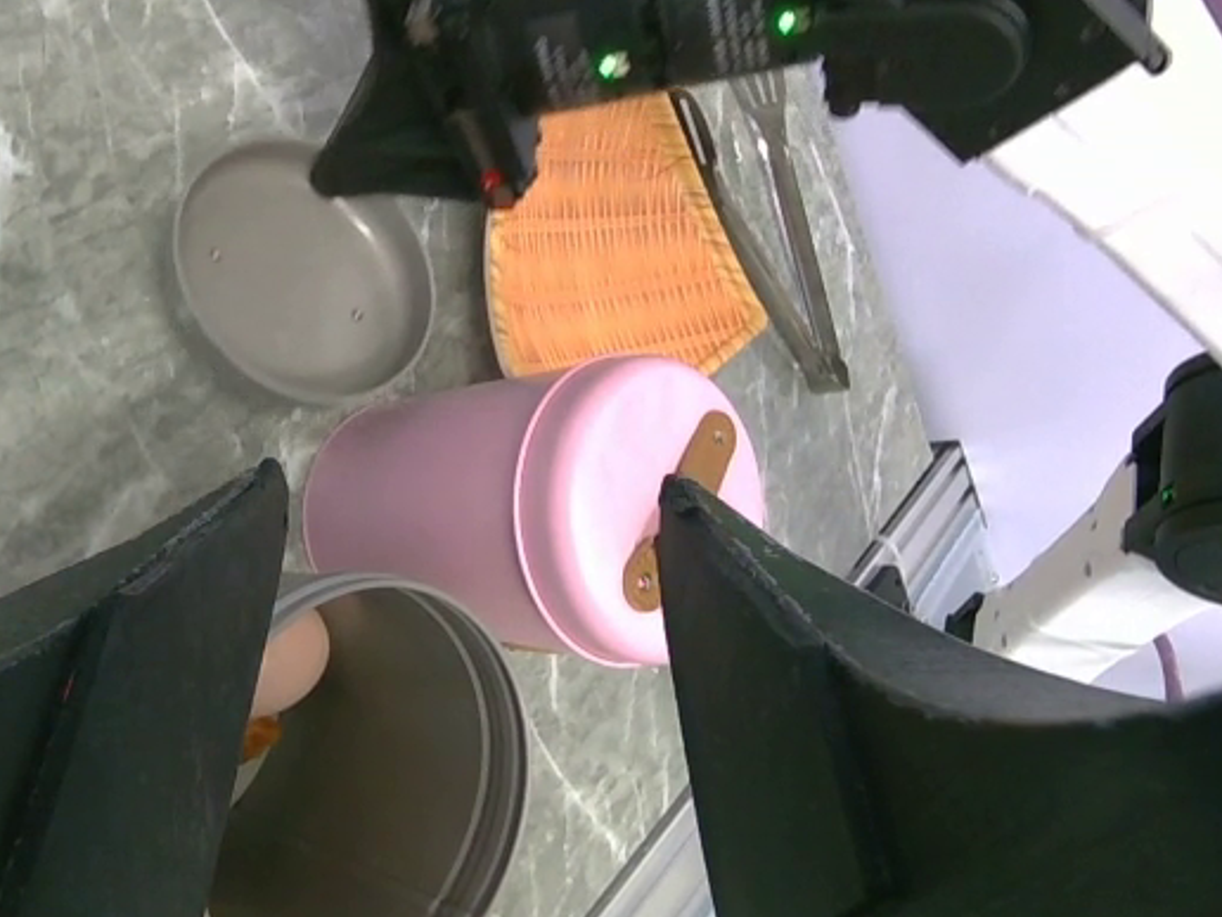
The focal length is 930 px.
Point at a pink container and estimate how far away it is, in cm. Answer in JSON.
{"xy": [505, 494], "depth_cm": 30.1}
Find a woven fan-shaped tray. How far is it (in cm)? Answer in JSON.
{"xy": [612, 264], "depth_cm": 54.9}
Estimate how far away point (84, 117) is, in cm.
35.8
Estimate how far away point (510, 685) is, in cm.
26.9
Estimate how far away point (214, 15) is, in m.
0.402
